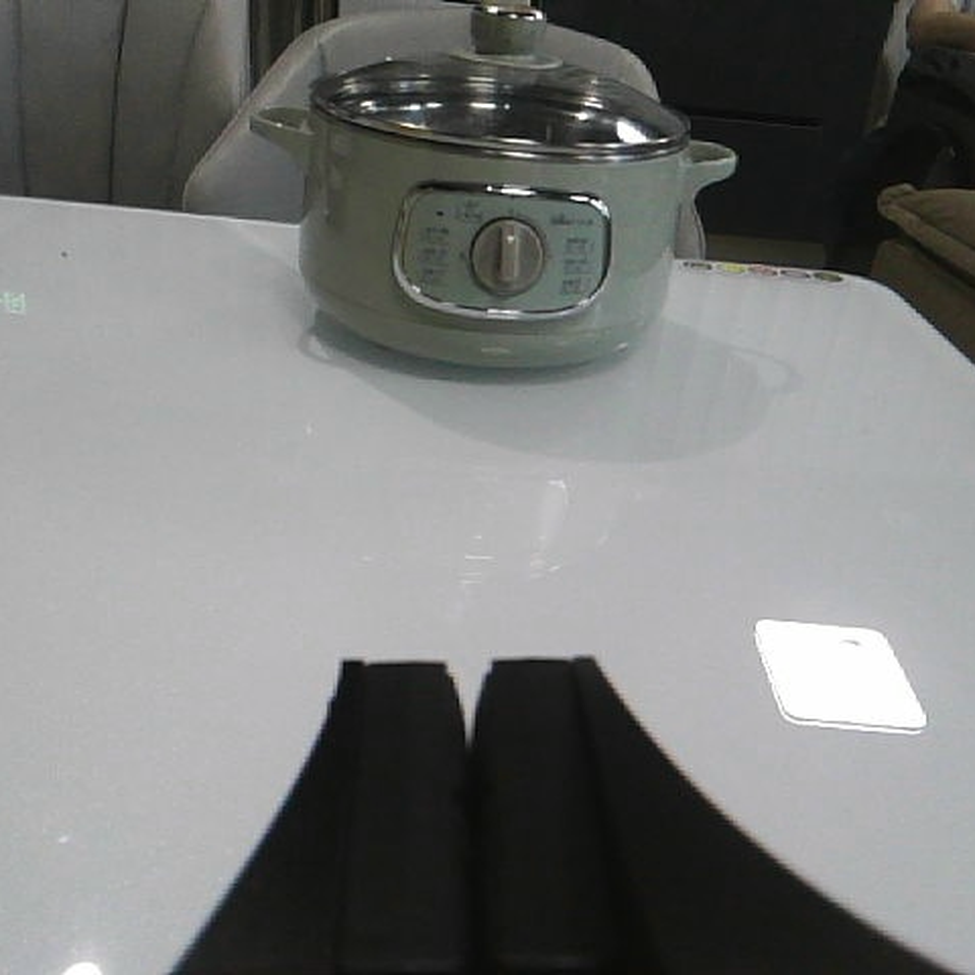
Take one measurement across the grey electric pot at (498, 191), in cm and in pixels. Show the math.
Physical size: about 24.9 cm
Edge pixels: (321, 81), (651, 320)
Size in pixels = sqrt((651 - 321)^2 + (320 - 81)^2) = 407 px
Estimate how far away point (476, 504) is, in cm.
48.2
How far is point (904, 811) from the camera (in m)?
0.337
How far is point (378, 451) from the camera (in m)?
0.522
